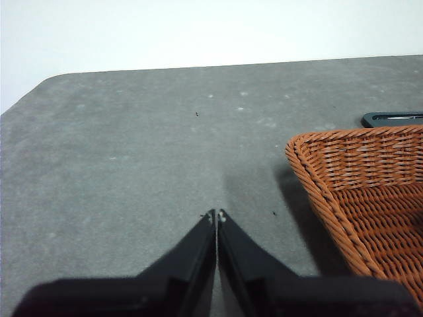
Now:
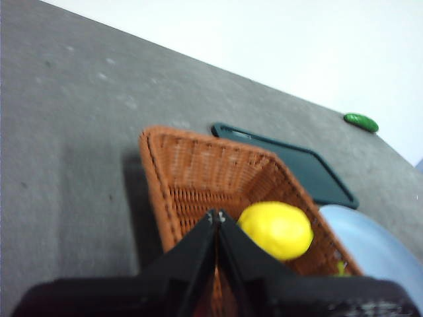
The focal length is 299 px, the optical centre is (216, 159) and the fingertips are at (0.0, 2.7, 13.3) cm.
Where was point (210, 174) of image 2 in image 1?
[375, 169]
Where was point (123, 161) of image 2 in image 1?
[277, 177]
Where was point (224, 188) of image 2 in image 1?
[397, 182]
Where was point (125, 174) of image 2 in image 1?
[282, 188]
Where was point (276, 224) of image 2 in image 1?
out of view
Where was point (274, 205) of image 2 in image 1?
out of view
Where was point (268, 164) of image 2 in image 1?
out of view
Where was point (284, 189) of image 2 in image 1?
out of view
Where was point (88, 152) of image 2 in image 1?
[244, 176]
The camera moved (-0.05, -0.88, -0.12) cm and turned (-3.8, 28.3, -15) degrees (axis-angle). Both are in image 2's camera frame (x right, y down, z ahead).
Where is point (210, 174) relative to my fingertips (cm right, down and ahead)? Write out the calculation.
Match in image 1: (375, 169)
Lens distortion: small
Corrected for the turn = (375, 169) rotated by (3.8, -28.3, 15) degrees = (211, 167)
Shift in y = 167 - 174 = -7 px, too small to triangulate
Depth ~ 35.8 cm
Right of the camera = (x - centre x) * depth / focal length = (210 - 216) * 35.8 / 299 = -0.7 cm
Down from the camera = (y - centre y) * depth / focal length = (174 - 159) * 35.8 / 299 = 1.8 cm
From the fingertips = (right, down, depth) - fingertips = (-0.7, 1.8, 35.8) - (0.0, 2.7, 13.3) = (-0.7, -0.9, 22.5) cm
Between the fingers? no
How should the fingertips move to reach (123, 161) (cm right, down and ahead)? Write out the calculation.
Match in image 1: (277, 177)
Lens distortion: small
Corrected for the turn = (277, 177) rotated by (3.8, -28.3, 15) degrees = (123, 153)
Shift in y = 153 - 161 = -8 px, too small to triangulate
Depth ~ 34.4 cm
Right of the camera = (x - centre x) * depth / focal length = (123 - 216) * 34.4 / 299 = -10.7 cm
Down from the camera = (y - centre y) * depth / focal length = (161 - 159) * 34.4 / 299 = 0.2 cm
From the fingertips = (right, down, depth) - fingertips = (-10.7, 0.2, 34.4) - (0.0, 2.7, 13.3) = (-10.7, -2.5, 21.1) cm
Between the fingers? no
